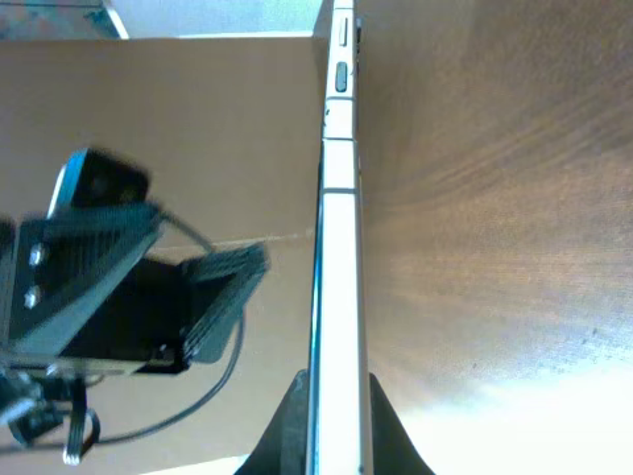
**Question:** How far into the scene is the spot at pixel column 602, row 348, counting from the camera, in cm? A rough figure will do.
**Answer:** 24 centimeters

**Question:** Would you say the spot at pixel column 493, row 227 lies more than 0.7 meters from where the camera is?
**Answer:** Nope

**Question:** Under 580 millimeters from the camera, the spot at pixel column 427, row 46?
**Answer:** Yep

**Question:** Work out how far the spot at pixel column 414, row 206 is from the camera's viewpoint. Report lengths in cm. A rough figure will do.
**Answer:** 48 centimeters

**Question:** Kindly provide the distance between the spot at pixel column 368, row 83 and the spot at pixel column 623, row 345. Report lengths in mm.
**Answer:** 467 millimeters

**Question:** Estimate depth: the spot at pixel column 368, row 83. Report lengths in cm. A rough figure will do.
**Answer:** 59 centimeters

